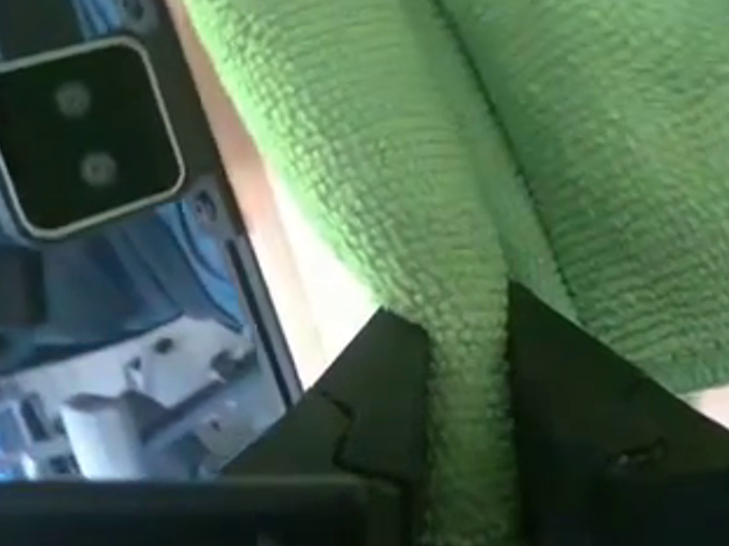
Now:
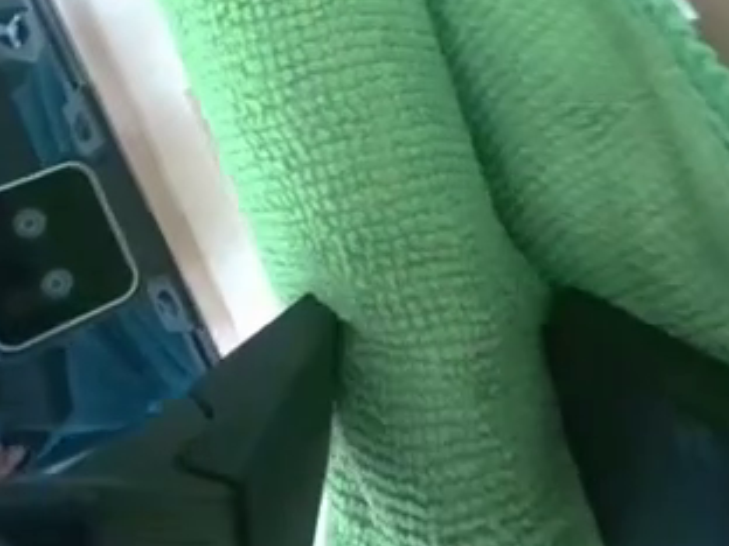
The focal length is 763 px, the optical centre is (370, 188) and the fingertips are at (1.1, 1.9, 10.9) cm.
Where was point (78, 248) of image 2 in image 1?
[122, 133]
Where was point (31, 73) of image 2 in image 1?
out of view
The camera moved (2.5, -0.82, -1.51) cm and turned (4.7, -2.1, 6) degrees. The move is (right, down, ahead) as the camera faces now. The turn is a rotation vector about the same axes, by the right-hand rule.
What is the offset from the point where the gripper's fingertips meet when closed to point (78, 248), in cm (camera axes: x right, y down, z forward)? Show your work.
In image 1: (122, 133)
Lens distortion: small
Corrected for the turn = (122, 133) rotated by (-4.7, 2.1, -6) degrees = (152, 220)
Shift in x = 152 - 78 = 74 px
Pixels from centre = 152 - 370 = -218 px
Depth = (focal length · move right - pixels from centre · move ahead) / shift = (763 · 2.5 - (-218) · (-1.51)) / 74 = (1907.5 - 329.18) / 74 = 1578.32 / 74 = 21.3 cm
Right of the camera = (x - centre x) · depth / focal length = (78 - 370) · 21.3 / 763 = -8.2 cm
Down from the camera = (y - centre y) · depth / focal length = (248 - 188) · 21.3 / 763 = 1.7 cm
From the fingertips = (right, down, depth) - fingertips = (-8.2, 1.7, 21.3) - (1.1, 1.9, 10.9) = (-9.3, -0.2, 10.4) cm
Is that point where the fingertips would close? no
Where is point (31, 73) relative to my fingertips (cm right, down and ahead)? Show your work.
In image 1: out of view, so can't triangulate
Depth by eye ≈ 22.2 cm
Right of the camera = (x - centre x) · depth / focal length = (31 - 370) · 22.2 / 763 = -9.9 cm
Down from the camera = (y - centre y) · depth / focal length = (73 - 188) · 22.2 / 763 = -3.3 cm
From the fingertips = (right, down, depth) - fingertips = (-9.9, -3.3, 22.2) - (1.1, 1.9, 10.9) = (-11.0, -5.2, 11.3) cm
Is that point where the fingertips would close? no
